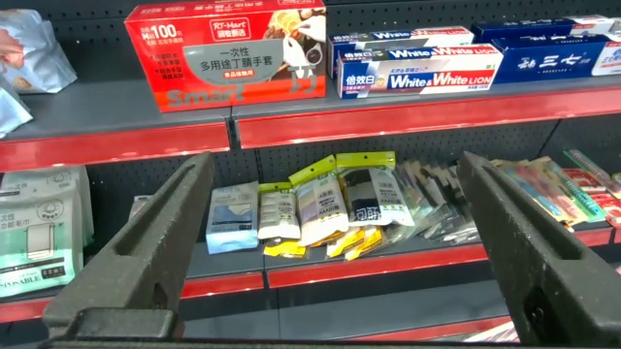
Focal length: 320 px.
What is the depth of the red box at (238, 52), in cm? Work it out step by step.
Real size ≈ 22.8 cm
Opposite edges: (139, 59), (324, 46)
Apparent size = √((324 − 139)² + (59 − 46)²) = 185 px
Distance from the camera = focal length × real size / apparent size = 320 × 22.8 / 185 = 39.4 cm
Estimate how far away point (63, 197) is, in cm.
73.7
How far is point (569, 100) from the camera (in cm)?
46.9
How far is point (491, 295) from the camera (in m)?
1.027
